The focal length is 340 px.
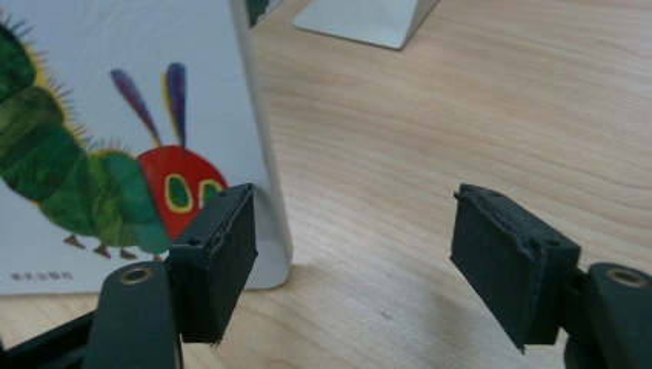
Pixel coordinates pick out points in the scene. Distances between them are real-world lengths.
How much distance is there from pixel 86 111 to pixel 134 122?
0.54 inches

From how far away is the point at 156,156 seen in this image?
0.104 metres

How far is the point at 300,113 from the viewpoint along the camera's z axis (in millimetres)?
182

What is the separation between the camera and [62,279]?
0.131 metres

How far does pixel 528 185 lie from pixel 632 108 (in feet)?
0.232

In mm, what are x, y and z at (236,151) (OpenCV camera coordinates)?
(-25, -9, 93)

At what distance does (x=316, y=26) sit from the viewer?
0.739 ft

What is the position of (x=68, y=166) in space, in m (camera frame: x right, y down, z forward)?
(-0.082, -0.006, 0.106)

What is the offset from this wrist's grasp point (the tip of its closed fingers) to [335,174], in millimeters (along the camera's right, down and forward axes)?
(-4, -11, 43)

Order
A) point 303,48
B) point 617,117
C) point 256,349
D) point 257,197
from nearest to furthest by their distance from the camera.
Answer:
1. point 257,197
2. point 256,349
3. point 617,117
4. point 303,48

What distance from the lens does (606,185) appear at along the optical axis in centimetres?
13.5

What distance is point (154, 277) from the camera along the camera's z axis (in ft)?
0.200

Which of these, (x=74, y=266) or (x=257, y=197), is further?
(x=74, y=266)

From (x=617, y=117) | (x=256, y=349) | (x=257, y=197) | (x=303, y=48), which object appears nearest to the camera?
(x=257, y=197)

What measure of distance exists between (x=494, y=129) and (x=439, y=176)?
3.9cm

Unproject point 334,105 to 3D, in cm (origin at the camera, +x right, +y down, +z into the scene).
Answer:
(0.5, -4.3, 18.2)

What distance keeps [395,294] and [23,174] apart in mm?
132

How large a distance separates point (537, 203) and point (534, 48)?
4.14 inches

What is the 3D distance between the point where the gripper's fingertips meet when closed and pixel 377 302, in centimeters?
3.9

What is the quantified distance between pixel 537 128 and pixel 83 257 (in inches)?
7.89

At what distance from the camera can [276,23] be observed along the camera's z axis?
0.779ft

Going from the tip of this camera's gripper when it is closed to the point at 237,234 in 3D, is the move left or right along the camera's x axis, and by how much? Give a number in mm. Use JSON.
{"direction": "left", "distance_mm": 29}

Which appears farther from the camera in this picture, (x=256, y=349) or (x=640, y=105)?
(x=640, y=105)

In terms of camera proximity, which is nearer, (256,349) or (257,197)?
(257,197)

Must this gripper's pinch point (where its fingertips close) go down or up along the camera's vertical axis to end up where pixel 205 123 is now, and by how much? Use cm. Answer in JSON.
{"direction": "up", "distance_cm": 2.4}

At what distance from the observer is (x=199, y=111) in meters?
0.096

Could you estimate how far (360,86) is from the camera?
0.616 feet
